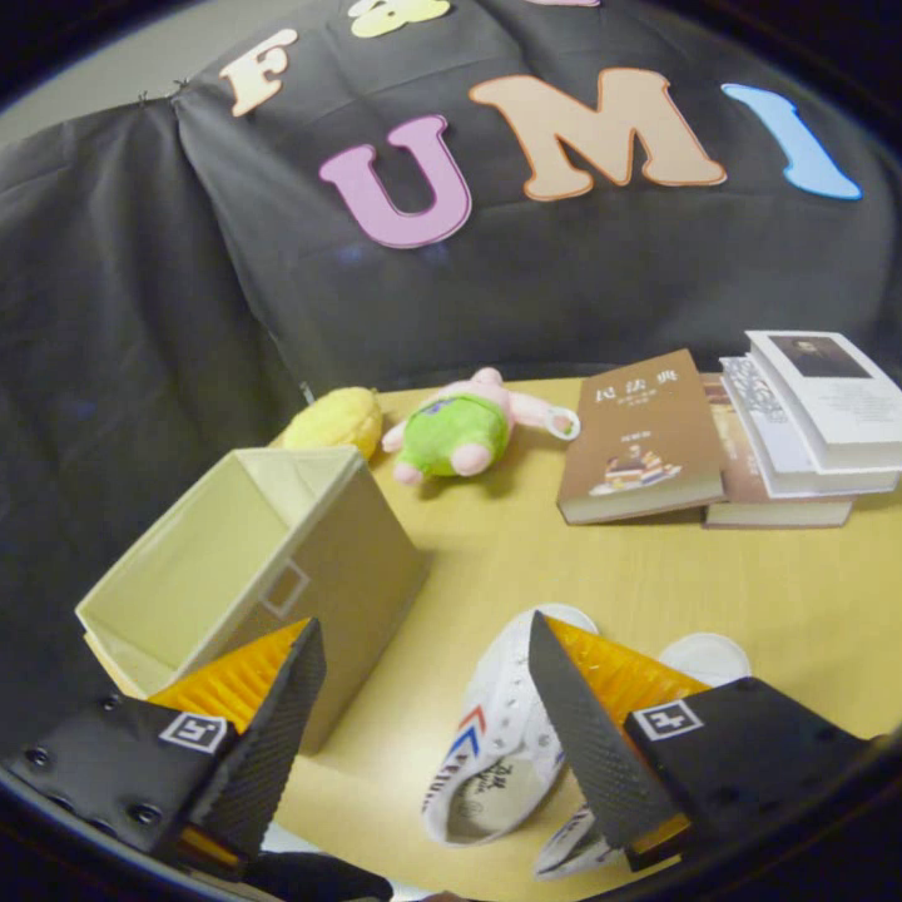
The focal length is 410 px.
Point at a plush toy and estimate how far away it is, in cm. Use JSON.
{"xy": [449, 440], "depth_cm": 45.7}
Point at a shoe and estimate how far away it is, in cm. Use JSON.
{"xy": [704, 655], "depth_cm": 19.7}
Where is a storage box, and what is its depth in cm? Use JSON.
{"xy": [310, 543], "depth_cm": 27.9}
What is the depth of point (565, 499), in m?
0.382
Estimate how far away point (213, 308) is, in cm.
84.5
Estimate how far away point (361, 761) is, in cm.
24.9
